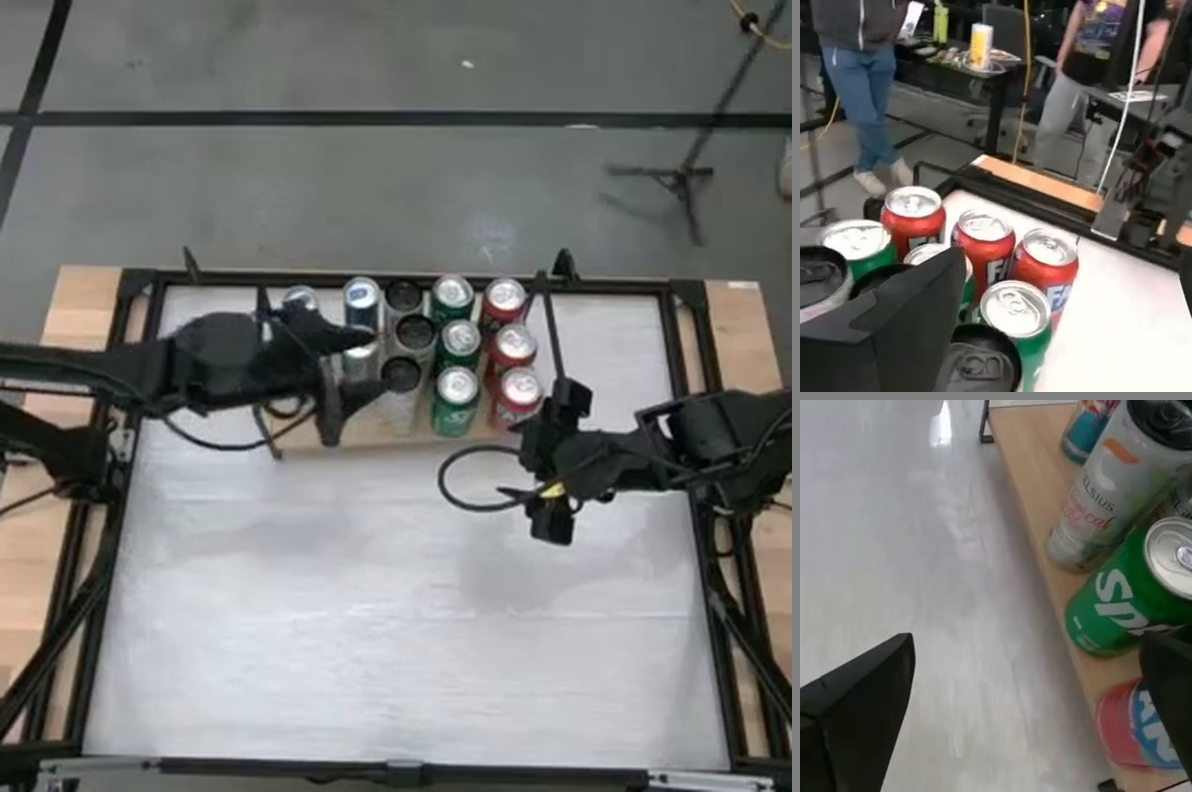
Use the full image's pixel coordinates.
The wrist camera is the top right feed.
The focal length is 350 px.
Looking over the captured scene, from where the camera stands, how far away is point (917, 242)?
353 millimetres

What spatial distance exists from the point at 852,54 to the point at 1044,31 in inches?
63.81

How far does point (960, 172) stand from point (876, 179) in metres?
1.45

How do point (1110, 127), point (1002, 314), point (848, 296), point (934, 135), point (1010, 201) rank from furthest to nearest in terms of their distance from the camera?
point (934, 135) → point (1110, 127) → point (1010, 201) → point (1002, 314) → point (848, 296)

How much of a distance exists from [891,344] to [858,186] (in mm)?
2118

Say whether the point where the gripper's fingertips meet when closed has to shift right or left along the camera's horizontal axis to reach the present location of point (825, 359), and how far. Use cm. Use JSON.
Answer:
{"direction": "left", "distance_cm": 4.7}

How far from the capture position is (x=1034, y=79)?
242.2 cm

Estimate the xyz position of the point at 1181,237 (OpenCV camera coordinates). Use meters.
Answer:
(0.372, 0.084, 0.665)

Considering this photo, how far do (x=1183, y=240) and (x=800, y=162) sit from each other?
2.15m

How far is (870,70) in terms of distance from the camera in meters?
1.77

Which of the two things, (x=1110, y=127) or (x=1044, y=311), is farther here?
(x=1110, y=127)

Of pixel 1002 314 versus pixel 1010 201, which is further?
pixel 1010 201

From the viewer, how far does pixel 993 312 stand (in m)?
0.26

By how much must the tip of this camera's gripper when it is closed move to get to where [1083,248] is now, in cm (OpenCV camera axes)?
(13.2, 7.3, 49.9)

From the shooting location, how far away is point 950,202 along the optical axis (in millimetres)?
685

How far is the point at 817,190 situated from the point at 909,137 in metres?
0.84

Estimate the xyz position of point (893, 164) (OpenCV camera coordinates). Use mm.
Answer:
(-566, -173, 2049)

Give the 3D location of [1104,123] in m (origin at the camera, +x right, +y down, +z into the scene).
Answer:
(0.348, -0.232, 1.098)

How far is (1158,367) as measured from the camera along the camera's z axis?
42.7 centimetres

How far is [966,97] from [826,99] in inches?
45.85

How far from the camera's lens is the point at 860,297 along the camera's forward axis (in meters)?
0.07

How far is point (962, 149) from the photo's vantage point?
2.62 m

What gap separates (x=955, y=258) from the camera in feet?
0.33

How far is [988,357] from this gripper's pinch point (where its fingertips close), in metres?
0.11

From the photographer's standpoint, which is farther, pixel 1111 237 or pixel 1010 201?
pixel 1010 201

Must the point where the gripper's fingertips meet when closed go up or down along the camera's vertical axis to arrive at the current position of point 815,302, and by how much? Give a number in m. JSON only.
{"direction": "down", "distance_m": 0.042}

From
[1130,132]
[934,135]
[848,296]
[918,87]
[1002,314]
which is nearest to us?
[848,296]
